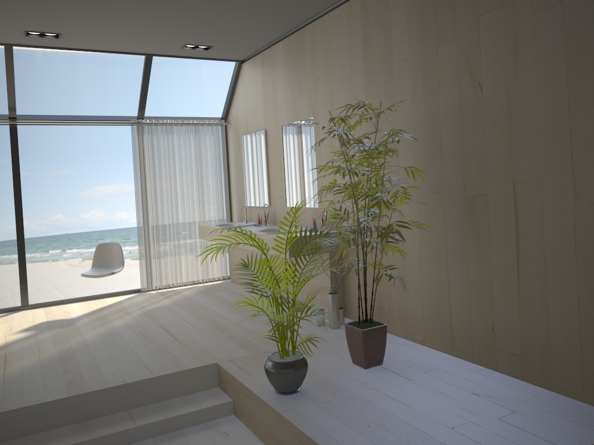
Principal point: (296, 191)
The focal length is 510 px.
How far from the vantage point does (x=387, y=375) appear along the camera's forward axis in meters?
3.19

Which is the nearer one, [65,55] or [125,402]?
[125,402]

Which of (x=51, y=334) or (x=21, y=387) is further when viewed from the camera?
(x=51, y=334)

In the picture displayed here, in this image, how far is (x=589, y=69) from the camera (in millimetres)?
2552

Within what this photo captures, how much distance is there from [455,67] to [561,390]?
1.99 metres

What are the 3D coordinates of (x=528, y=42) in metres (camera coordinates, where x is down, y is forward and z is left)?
(-0.82, 2.84, -1.28)

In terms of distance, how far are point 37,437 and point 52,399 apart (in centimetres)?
21

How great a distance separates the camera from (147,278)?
625 centimetres

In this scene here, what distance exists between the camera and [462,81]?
3.27 meters

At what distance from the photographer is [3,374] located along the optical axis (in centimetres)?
361

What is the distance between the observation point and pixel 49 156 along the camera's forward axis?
15.1 metres

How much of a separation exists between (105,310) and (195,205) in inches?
67.6

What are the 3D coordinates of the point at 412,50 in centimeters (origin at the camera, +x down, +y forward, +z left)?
(-101, 364, -82)

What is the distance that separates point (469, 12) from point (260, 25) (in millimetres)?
2283

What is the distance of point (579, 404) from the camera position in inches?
105

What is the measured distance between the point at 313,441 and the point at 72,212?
47.8 feet

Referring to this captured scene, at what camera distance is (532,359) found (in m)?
2.93

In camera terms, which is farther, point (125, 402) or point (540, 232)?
point (125, 402)

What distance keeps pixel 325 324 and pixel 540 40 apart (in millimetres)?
2764

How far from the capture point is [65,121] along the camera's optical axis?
5773 millimetres

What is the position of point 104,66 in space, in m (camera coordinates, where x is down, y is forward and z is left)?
(-3.83, 15.68, 5.89)

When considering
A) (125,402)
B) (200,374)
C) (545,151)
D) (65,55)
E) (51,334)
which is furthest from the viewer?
(65,55)

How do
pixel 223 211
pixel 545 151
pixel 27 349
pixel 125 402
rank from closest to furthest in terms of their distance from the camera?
pixel 545 151, pixel 125 402, pixel 27 349, pixel 223 211
